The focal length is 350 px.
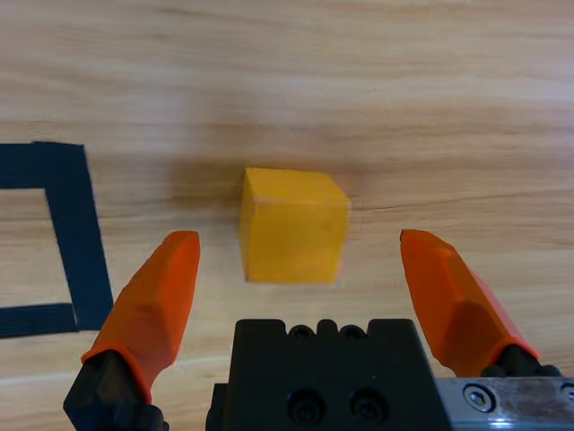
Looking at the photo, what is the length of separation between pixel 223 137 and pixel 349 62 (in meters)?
0.07

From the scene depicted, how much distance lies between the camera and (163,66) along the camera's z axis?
0.14 meters

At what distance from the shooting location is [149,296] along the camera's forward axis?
10.0cm

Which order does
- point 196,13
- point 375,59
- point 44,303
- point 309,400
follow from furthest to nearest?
point 44,303, point 375,59, point 196,13, point 309,400

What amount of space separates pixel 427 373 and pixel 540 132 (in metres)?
0.18

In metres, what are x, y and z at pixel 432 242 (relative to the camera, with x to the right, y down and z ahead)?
(0.054, 0.007, 0.129)

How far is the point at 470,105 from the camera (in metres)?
0.17

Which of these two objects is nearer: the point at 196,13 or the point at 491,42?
the point at 196,13

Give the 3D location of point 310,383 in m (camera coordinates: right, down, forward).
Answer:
(0.005, 0.031, 0.068)

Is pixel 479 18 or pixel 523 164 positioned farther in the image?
pixel 523 164

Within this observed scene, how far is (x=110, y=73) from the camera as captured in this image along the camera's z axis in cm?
14.0

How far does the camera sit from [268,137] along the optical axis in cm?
16.4

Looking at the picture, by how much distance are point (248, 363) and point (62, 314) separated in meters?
0.16

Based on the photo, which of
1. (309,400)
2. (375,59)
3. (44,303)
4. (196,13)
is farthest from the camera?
(44,303)

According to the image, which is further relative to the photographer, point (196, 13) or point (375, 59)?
point (375, 59)

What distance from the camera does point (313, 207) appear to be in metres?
0.13

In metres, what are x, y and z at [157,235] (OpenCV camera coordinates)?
(-0.064, 0.006, 0.174)

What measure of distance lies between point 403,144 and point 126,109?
0.428ft

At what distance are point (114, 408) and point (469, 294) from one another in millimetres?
99

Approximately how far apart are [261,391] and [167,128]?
0.403 feet

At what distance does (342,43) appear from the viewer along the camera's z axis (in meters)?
0.15

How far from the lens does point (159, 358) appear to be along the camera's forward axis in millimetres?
101

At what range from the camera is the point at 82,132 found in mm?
148
